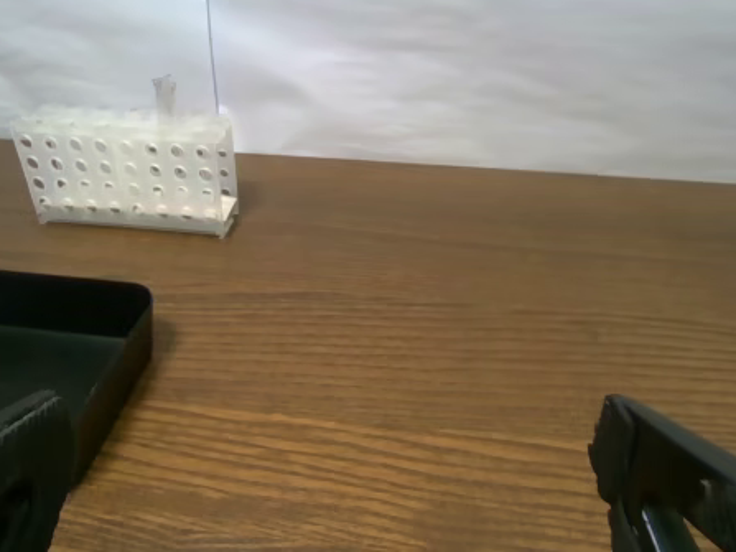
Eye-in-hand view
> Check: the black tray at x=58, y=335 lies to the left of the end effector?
Yes.
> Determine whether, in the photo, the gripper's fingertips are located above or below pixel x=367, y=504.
Above.
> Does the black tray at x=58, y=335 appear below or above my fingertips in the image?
Above.
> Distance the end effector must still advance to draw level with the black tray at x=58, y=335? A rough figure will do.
22 cm.
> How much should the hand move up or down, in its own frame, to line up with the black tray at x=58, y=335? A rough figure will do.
Down: 14 cm.
